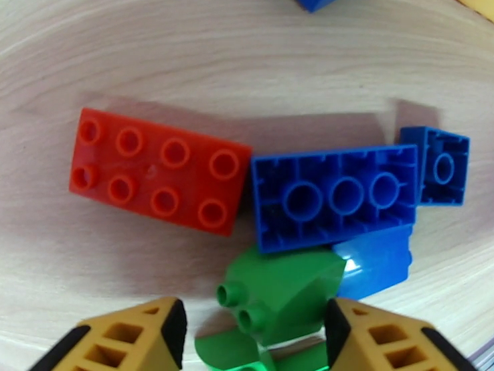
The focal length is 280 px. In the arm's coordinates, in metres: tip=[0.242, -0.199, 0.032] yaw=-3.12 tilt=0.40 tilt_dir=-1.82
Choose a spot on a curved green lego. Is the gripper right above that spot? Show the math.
Curved green lego: at (277, 292)
Where the gripper would land: (259, 311)
Gap right in the picture ≈ 0.004 m
Gap up in the picture ≈ 0.012 m
Picture right, in the arm's axes = (cos(yaw), sin(yaw)) = (cos(-3.12), sin(-3.12)) = (-1.000, -0.022)
Picture up, in the arm's axes = (-sin(yaw), cos(yaw)) = (0.022, -1.000)
Move = gap right · picture right + gap up · picture up = 0.004 · (-1.000, -0.022) + 0.012 · (0.022, -1.000) = (-0.004, -0.012) m
Target = tip + move = (0.242, -0.199) + (-0.004, -0.012) = (0.238, -0.211) m
Length of the move = √((-0.004)² + (-0.012)²) = 0.013 m
Lined up (within 0.02 m)? 0.013 < 0.02, so yes
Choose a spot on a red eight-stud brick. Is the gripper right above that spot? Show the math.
Red eight-stud brick: at (156, 171)
Where the gripper would land: (259, 311)
Gap right in the picture ≈ -0.034 m
Gap up in the picture ≈ 0.049 m
Picture right, in the arm's axes = (cos(yaw), sin(yaw)) = (cos(-3.12), sin(-3.12)) = (-1.000, -0.022)
Picture up, in the arm's axes = (-sin(yaw), cos(yaw)) = (0.022, -1.000)
Move = gap right · picture right + gap up · picture up = -0.034 · (-1.000, -0.022) + 0.049 · (0.022, -1.000) = (0.035, -0.048) m
Target = tip + move = (0.242, -0.199) + (0.035, -0.048) = (0.277, -0.247) m
Length of the move = √(0.035² + (-0.048)²) = 0.059 m
Lined up (within 0.02 m)? 0.059 ≥ 0.02, so no
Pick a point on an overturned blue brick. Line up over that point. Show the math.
Overturned blue brick: at (335, 198)
Where the gripper would land: (259, 311)
Gap right in the picture ≈ 0.027 m
Gap up in the picture ≈ 0.039 m
Picture right, in the arm's axes = (cos(yaw), sin(yaw)) = (cos(-3.12), sin(-3.12)) = (-1.000, -0.022)
Picture up, in the arm's axes = (-sin(yaw), cos(yaw)) = (0.022, -1.000)
Move = gap right · picture right + gap up · picture up = 0.027 · (-1.000, -0.022) + 0.039 · (0.022, -1.000) = (-0.026, -0.040) m
Target = tip + move = (0.242, -0.199) + (-0.026, -0.040) = (0.216, -0.239) m
Length of the move = √((-0.026)² + (-0.040)²) = 0.048 m
Lined up already (within 0.02 m)? 0.048 ≥ 0.02, so no
